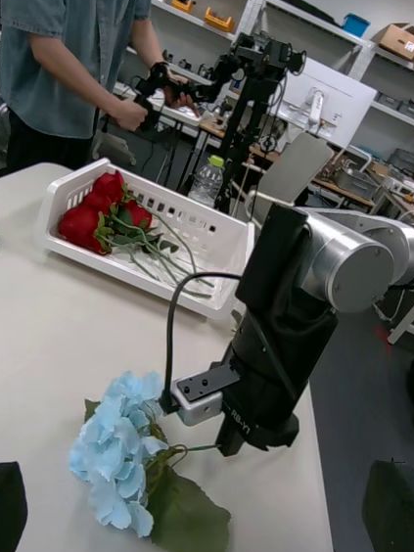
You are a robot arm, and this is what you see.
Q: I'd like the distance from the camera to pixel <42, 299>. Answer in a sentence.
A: In this image, the depth of pixel <42, 299> is roughly 567 mm.
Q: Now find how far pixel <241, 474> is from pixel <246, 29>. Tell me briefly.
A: Straight-line distance, pixel <246, 29> to pixel <241, 474>: 5771 mm.
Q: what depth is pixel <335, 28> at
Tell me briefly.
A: In camera coordinates, pixel <335, 28> has a depth of 4882 mm.
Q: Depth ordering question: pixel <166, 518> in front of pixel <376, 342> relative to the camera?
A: yes
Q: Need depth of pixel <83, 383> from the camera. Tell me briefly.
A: The scene depth at pixel <83, 383> is 473 mm.
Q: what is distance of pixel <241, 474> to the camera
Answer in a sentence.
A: From where the picture was taken, pixel <241, 474> is about 452 mm away.
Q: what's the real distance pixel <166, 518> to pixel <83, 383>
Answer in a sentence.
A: The vector from pixel <166, 518> to pixel <83, 383> has a length of 188 mm.
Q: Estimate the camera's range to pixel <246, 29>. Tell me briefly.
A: Pixel <246, 29> is at a depth of 5047 mm.
